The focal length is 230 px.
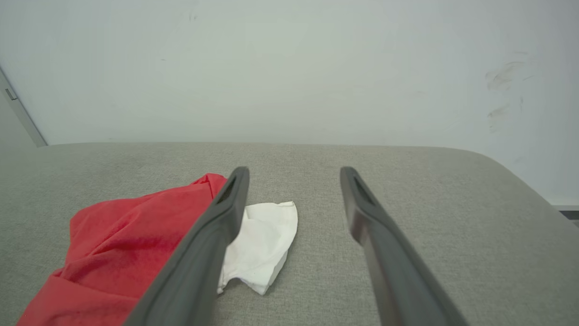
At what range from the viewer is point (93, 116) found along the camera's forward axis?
696mm

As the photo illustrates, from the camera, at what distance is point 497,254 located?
24.1cm

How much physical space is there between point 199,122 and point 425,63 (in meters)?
0.60

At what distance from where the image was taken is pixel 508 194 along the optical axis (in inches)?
12.96

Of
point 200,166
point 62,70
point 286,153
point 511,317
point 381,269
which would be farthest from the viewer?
point 62,70

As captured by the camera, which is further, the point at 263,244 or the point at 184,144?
the point at 184,144

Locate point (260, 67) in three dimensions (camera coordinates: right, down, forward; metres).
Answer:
(-0.072, -0.237, 0.567)

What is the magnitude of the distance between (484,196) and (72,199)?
613 mm

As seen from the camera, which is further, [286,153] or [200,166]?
[286,153]

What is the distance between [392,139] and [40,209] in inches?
28.63

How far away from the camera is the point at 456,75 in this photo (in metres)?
0.53

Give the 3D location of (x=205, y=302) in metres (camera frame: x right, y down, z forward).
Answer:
(-0.023, 0.038, 0.063)

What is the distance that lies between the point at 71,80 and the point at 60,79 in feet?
0.13

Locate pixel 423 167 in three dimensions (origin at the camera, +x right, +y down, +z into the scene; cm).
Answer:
(22.9, 0.8, 38.8)

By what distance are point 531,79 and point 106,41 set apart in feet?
3.47

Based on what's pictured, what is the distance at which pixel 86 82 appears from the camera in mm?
639

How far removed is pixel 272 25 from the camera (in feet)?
1.70

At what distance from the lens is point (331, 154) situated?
43.7 cm

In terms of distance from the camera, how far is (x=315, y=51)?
1.757 ft

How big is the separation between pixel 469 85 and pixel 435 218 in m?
0.44

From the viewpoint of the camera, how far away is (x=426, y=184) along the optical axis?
0.34 metres

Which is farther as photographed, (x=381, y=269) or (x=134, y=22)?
(x=134, y=22)

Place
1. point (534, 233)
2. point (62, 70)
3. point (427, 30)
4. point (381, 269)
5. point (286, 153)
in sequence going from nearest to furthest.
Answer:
point (381, 269) → point (534, 233) → point (286, 153) → point (427, 30) → point (62, 70)
